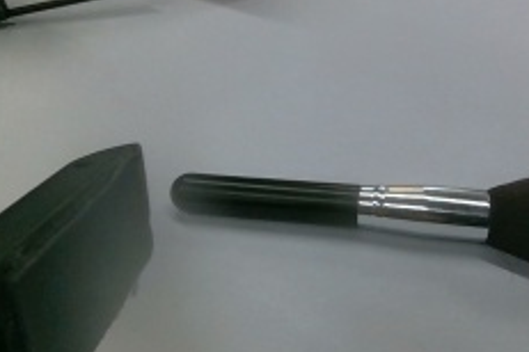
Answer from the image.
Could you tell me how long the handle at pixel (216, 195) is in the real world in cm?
The maximum extent of the handle at pixel (216, 195) is roughly 7.6 cm.
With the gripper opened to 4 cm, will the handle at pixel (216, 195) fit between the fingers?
Yep.
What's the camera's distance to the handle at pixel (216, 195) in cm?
The camera is separated from the handle at pixel (216, 195) by 20.4 cm.
